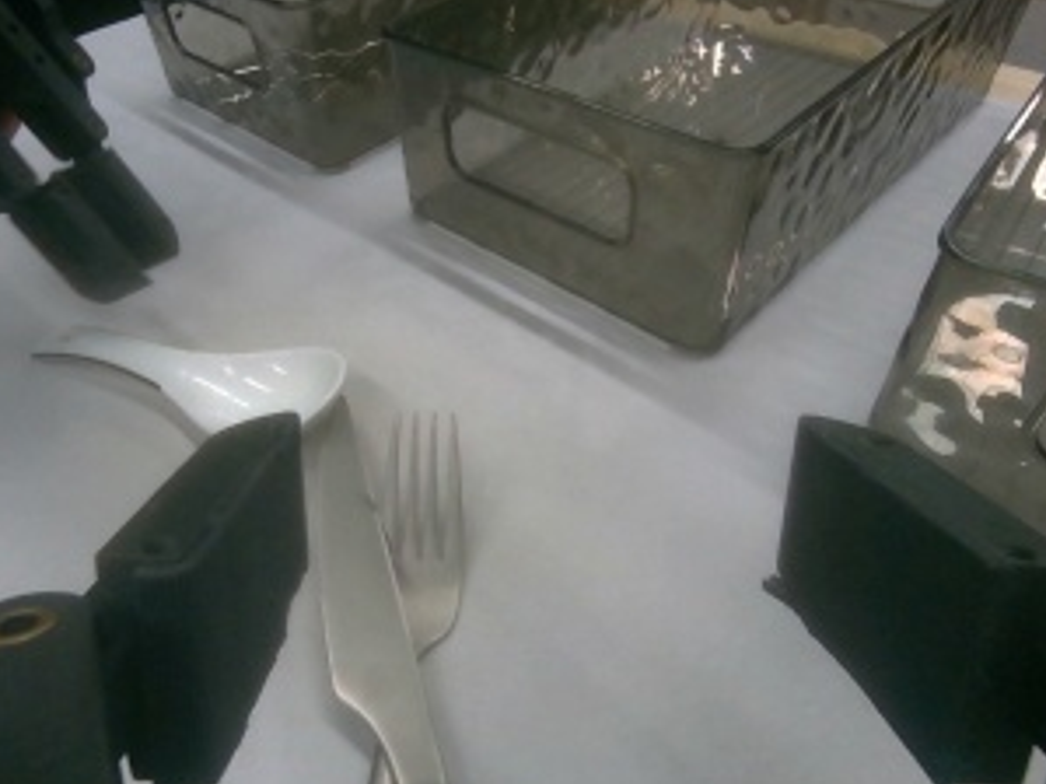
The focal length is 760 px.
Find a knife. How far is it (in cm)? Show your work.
Position in the image: (369, 649)
Edges: (326, 633), (401, 613)
Span in the image = √((401 − 326)² + (633 − 613)²) = 78 px
Actual span ≈ 1.9 cm
Depth = focal length × actual span / span in the image = 760 × 1.9 / 78 = 18.5 cm
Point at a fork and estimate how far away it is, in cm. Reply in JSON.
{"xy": [421, 509], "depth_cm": 22.2}
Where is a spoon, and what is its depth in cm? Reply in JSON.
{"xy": [225, 386], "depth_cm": 25.9}
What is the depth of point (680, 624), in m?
0.193
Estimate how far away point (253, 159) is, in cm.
37.2
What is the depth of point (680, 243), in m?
0.233
